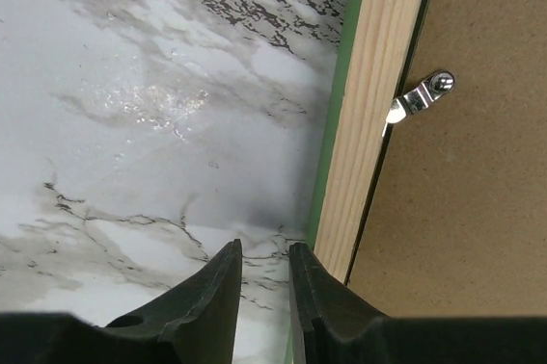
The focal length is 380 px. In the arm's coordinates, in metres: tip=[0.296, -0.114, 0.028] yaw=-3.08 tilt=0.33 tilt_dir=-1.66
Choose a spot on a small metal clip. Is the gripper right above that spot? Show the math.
Small metal clip: at (439, 84)
Where the gripper would land: (267, 229)
Offset right in the picture: about 0.061 m
Offset up in the picture: about 0.061 m
Picture right, in the arm's axes = (cos(yaw), sin(yaw)) = (cos(-3.08), sin(-3.08)) = (-0.998, -0.062)
Picture up, in the arm's axes = (-sin(yaw), cos(yaw)) = (0.062, -0.998)
Move = offset right * picture right + offset up * picture up = 0.061 * (-0.998, -0.062) + 0.061 * (0.062, -0.998) = (-0.057, -0.065) m
Target = tip + move = (0.296, -0.114) + (-0.057, -0.065) = (0.239, -0.179) m
Length of the move = sqrt((-0.057)^2 + (-0.065)^2) = 0.086 m
Lined up (within 0.02 m)? 0.086 >= 0.02, so no
